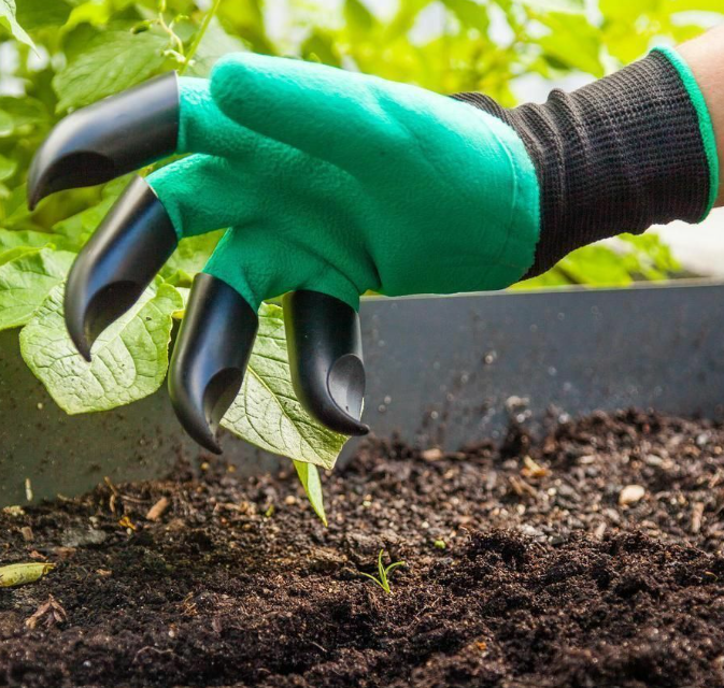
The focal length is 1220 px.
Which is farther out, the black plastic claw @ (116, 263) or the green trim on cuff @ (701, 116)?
The green trim on cuff is more distant.
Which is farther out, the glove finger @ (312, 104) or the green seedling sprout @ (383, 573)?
The green seedling sprout is more distant.
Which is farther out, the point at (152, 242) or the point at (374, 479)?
The point at (374, 479) is more distant.
